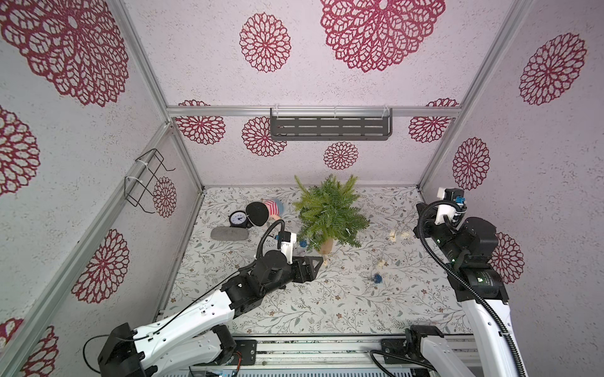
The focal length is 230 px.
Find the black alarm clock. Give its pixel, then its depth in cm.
(237, 218), 107.2 cm
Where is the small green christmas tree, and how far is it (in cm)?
(329, 213), 74.9 cm
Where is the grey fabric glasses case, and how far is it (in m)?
(223, 233), 1.018 m
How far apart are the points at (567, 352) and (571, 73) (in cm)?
70.8
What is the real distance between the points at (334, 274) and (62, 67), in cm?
98.7
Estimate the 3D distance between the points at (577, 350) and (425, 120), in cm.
85.8
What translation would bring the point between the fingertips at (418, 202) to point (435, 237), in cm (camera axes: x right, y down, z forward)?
-0.6, 8.9, -9.3
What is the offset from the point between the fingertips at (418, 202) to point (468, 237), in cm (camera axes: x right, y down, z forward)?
0.6, 7.6, -19.2
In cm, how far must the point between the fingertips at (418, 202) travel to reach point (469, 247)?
21.0
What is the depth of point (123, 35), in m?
0.732
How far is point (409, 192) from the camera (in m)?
1.228
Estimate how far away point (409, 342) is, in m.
0.686
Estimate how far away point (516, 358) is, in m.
0.396
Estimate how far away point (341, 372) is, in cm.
72.5
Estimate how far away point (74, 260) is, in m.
0.556
